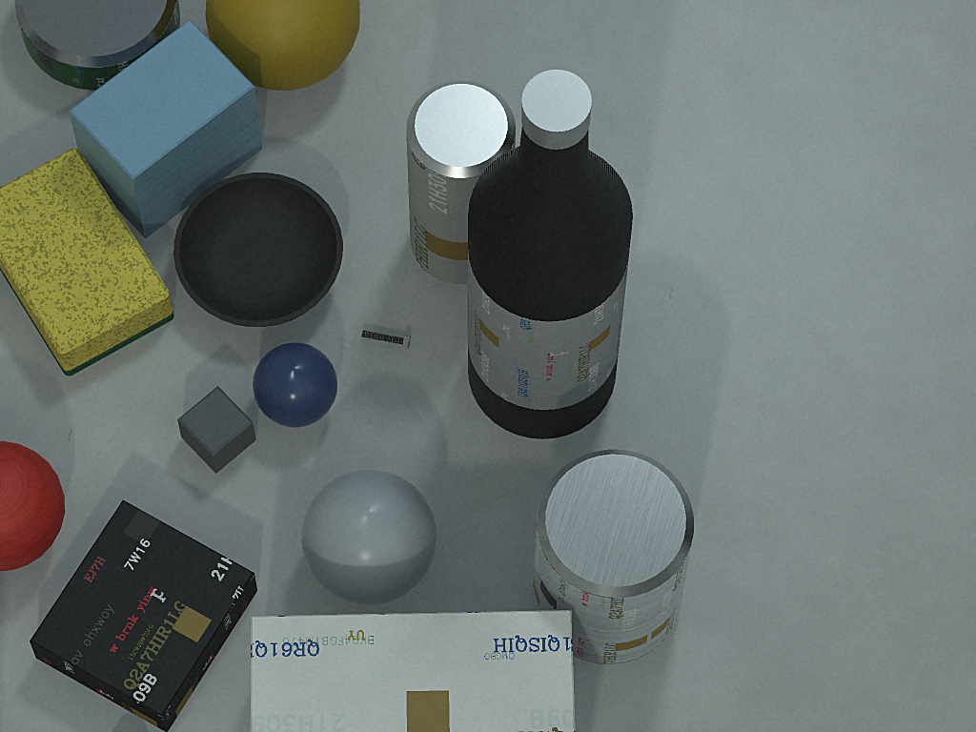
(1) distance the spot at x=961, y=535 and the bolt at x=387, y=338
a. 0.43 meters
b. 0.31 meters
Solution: b
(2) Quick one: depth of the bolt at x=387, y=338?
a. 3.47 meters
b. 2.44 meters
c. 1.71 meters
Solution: c
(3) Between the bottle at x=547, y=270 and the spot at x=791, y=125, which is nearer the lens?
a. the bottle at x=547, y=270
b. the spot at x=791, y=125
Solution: a
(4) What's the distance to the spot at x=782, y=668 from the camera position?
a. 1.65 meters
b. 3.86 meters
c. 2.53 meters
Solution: a
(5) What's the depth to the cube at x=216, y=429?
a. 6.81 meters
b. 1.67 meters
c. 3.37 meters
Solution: b
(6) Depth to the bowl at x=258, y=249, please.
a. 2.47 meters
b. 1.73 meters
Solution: b
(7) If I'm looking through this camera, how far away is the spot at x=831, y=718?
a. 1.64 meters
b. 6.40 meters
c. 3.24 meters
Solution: a
